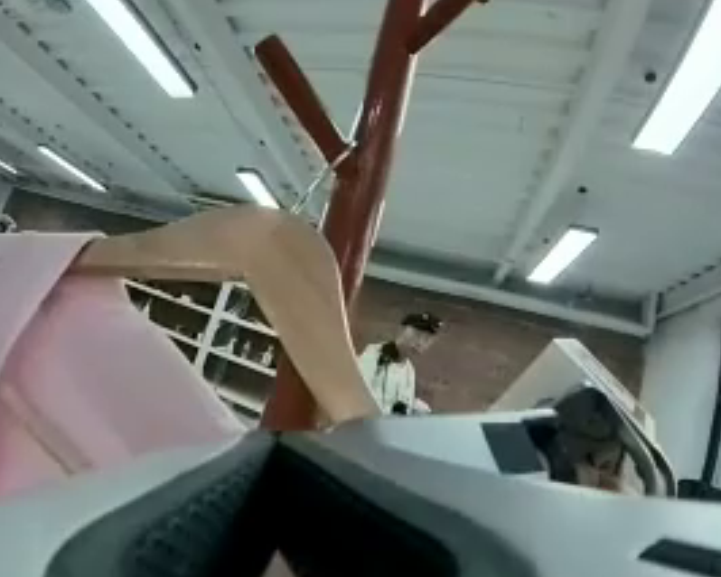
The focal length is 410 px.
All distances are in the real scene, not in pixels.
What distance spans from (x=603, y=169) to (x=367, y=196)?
2879 millimetres

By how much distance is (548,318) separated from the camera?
4439 millimetres

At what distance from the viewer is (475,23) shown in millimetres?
1697

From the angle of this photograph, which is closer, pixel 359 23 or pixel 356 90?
pixel 359 23

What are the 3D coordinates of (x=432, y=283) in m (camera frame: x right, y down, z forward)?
(0.767, -0.053, 4.423)

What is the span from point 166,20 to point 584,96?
236.2 cm

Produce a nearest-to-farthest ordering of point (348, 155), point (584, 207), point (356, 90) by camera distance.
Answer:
point (348, 155)
point (356, 90)
point (584, 207)

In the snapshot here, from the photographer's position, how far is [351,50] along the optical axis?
2.073 meters

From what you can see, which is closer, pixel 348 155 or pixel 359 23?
pixel 348 155

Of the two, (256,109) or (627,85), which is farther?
(256,109)

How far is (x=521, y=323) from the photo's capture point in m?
4.443

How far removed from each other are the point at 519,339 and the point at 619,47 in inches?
134.23

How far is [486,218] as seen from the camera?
3.787 meters

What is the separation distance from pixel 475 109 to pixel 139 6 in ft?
7.009

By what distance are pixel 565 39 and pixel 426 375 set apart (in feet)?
11.308

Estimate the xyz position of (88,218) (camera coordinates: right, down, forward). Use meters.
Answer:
(-3.278, -0.813, 4.201)

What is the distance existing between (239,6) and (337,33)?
0.563m

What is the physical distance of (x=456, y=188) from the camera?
11.054ft

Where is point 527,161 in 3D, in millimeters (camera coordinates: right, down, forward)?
(1168, -849, 2717)

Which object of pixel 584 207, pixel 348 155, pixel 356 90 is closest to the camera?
pixel 348 155

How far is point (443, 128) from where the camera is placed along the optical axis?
8.594 ft

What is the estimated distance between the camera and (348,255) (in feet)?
0.752

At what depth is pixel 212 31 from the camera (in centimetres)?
185.1
